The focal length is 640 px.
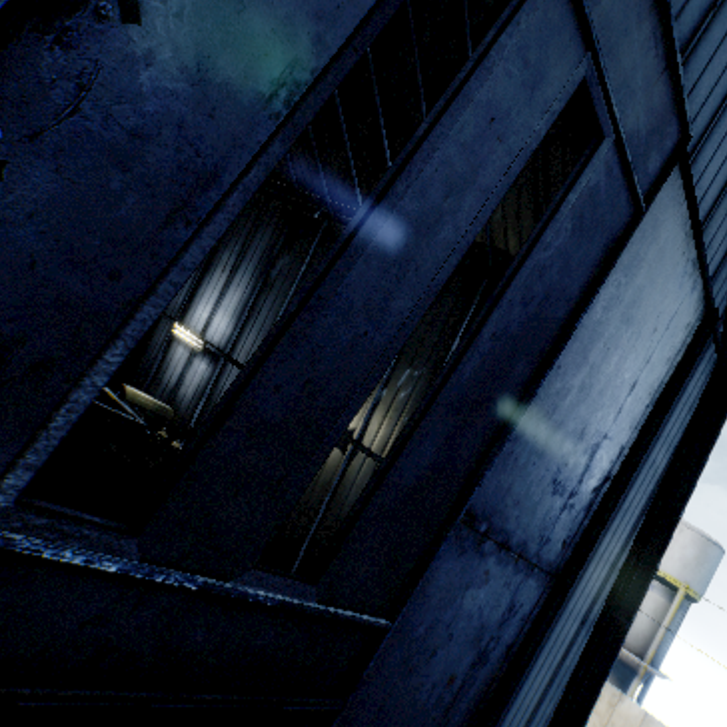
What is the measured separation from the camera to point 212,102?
2851 mm

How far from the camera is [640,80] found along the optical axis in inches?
198

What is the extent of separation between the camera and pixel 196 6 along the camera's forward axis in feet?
8.72

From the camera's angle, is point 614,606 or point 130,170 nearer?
point 130,170

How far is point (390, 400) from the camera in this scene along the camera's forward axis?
1508 cm

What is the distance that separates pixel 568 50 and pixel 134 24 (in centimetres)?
303

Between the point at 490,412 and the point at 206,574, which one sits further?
the point at 490,412

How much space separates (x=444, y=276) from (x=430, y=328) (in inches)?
417

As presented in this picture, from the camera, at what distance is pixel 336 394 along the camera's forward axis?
4.04 meters

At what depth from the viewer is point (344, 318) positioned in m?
3.84

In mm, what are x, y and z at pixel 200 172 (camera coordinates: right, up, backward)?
(-706, 849, -2940)

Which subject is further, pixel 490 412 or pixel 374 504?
pixel 490 412

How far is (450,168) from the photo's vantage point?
3.95 metres

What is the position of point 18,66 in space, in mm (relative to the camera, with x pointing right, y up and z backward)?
(-1180, 1035, -2382)

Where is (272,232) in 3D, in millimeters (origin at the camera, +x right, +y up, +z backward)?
(-2604, 3888, -19415)

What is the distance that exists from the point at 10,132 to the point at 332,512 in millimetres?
13651

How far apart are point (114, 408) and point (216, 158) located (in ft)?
50.9

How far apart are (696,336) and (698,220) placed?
217 cm

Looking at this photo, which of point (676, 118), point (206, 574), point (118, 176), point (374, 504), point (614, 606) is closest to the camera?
point (118, 176)

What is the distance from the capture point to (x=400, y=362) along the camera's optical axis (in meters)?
15.2

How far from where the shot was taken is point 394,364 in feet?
50.1

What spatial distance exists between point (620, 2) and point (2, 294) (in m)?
4.47

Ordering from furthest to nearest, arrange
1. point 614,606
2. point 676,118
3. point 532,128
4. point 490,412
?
point 614,606, point 676,118, point 490,412, point 532,128
